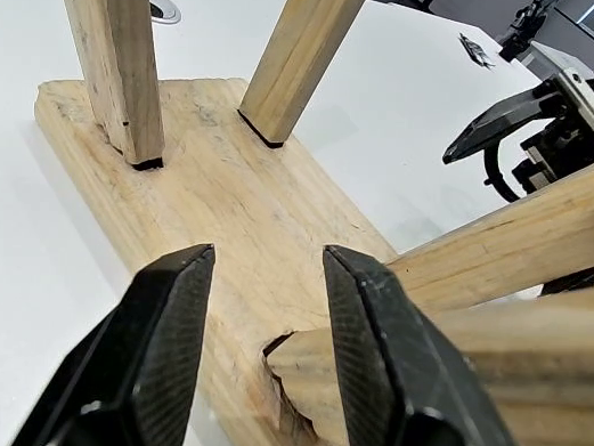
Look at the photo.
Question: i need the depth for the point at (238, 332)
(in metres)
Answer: Estimated at 0.142 metres.

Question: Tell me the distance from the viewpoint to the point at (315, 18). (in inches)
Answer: 8.2 inches or so.

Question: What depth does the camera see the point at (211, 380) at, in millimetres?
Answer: I'd say 134 millimetres.

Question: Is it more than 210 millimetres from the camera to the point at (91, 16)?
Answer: no

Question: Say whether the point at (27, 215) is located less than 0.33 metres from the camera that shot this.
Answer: yes

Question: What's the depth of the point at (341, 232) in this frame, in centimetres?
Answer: Roughly 22.4 centimetres.

